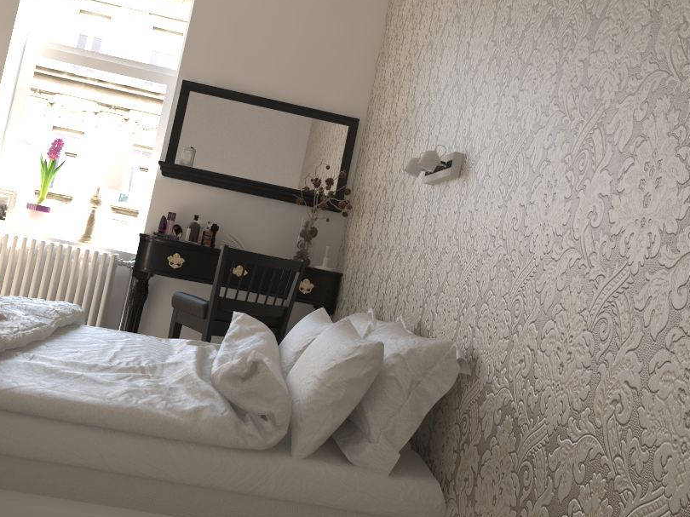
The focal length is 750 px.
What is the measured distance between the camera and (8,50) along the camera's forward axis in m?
4.16

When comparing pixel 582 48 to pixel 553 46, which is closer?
pixel 582 48

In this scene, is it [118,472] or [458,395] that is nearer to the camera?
[118,472]

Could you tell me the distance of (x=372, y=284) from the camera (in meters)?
3.19

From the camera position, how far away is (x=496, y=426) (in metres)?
1.56

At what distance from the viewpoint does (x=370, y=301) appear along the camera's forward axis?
317cm

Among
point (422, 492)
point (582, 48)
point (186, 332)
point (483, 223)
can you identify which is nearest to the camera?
point (582, 48)

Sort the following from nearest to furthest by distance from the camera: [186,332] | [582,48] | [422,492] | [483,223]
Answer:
1. [582,48]
2. [422,492]
3. [483,223]
4. [186,332]

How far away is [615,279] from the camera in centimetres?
119

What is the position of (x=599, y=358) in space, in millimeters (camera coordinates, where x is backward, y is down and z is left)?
(-1197, 155, -398)

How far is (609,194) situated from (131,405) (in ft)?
3.60

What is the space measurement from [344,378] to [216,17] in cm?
315

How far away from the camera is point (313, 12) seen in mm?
4387

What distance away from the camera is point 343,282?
13.2 ft

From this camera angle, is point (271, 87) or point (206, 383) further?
point (271, 87)

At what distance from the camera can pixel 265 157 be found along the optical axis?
4.37 m

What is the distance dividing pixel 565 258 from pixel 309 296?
8.84 ft

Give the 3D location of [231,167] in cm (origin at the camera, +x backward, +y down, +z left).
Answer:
(-434, -53, 66)

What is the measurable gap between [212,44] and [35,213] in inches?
55.1

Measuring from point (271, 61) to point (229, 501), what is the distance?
317 centimetres

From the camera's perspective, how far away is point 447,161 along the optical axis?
2.25 metres

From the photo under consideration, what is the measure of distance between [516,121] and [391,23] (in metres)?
2.58

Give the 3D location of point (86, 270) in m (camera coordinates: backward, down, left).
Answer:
(-4.13, 0.06, 1.42)
